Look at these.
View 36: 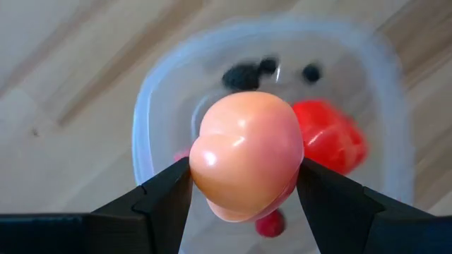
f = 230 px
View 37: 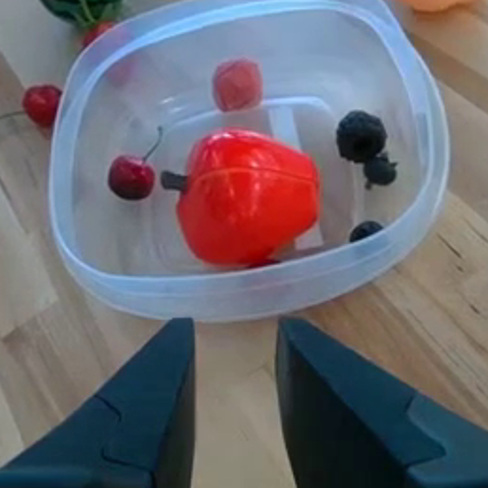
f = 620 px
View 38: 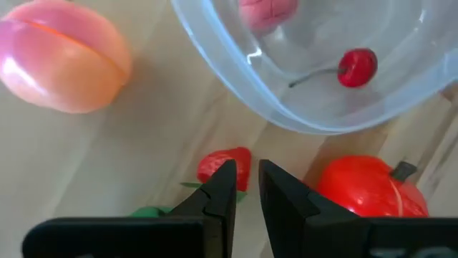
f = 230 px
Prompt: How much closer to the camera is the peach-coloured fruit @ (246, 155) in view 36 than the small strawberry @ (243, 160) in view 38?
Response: 5.4 centimetres

